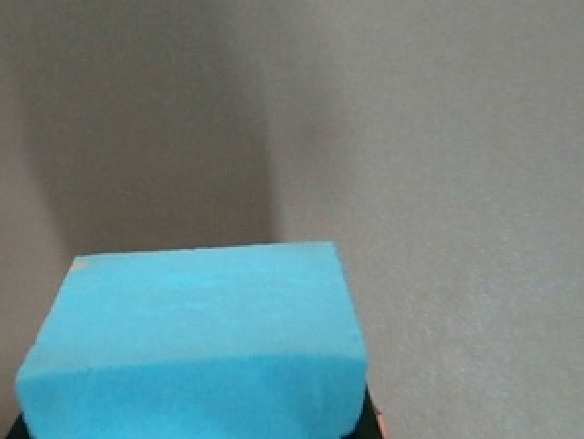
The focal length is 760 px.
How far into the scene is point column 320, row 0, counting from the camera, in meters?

0.229

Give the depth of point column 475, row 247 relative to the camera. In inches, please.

9.6

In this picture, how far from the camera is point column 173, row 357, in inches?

5.1

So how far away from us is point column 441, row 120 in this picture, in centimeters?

23.7

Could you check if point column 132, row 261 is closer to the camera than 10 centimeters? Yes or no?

no

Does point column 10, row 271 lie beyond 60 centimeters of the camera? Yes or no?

no

